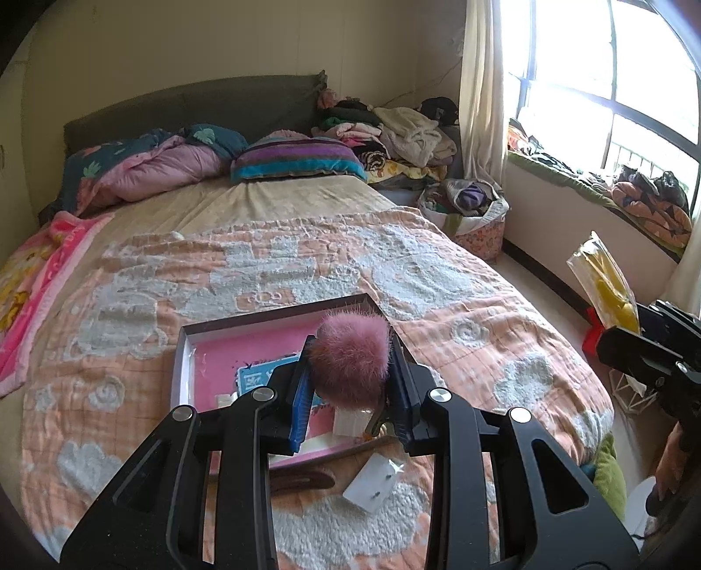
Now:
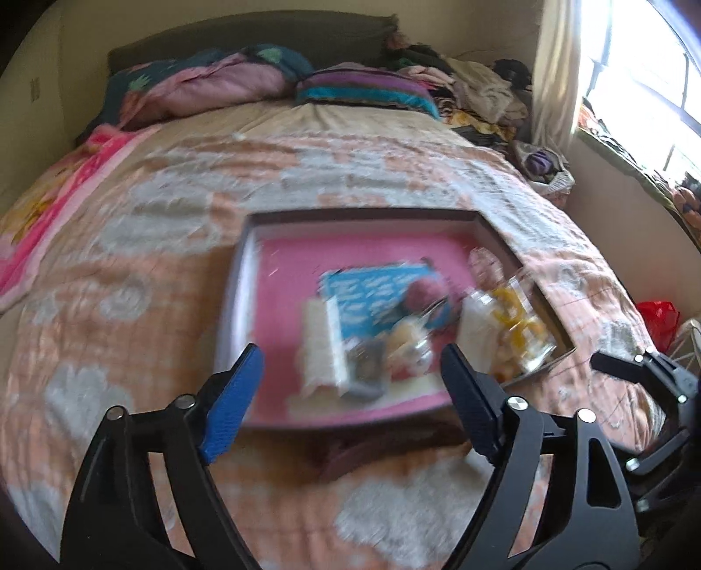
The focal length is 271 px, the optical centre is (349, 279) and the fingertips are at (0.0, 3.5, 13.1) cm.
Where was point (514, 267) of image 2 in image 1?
[391, 344]
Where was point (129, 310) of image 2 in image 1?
[111, 402]
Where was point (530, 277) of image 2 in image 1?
[405, 349]
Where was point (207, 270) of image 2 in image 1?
[160, 370]
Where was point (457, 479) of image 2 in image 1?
[336, 510]
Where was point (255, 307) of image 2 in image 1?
[193, 399]
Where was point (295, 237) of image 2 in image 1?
[219, 340]
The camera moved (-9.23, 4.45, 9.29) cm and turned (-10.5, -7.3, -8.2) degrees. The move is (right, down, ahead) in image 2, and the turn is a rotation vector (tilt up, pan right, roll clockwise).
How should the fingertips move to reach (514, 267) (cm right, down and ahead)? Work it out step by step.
In image 1: (391, 344)
Lens distortion: too large to triangulate
Depth ≈ 27.5 cm
Right of the camera ≈ 19.4 cm
Down from the camera ≈ -1.3 cm
From the fingertips = (right, down, depth) - fingertips = (19.4, -1.3, 27.5) - (0.0, 3.5, 13.1) = (19.4, -4.8, 14.4) cm
Between the fingers? no
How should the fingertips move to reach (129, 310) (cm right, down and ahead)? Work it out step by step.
In image 1: (111, 402)
Lens distortion: too large to triangulate
Depth ≈ 20.9 cm
Right of the camera ≈ -22.8 cm
Down from the camera ≈ 3.3 cm
From the fingertips = (right, down, depth) - fingertips = (-22.8, 3.3, 20.9) - (0.0, 3.5, 13.1) = (-22.8, -0.2, 7.8) cm
Between the fingers? no
